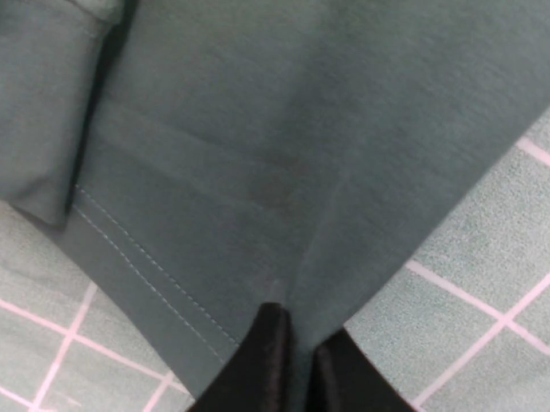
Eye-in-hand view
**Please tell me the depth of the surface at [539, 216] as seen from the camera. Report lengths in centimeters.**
About 15 centimeters

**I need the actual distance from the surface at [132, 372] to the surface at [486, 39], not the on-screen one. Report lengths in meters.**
About 0.16 meters

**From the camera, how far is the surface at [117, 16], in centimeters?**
About 13 centimeters

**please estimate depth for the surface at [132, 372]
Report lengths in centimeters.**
About 19 centimeters

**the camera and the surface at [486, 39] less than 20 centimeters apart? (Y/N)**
Y

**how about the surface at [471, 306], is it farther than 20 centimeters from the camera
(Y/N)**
N

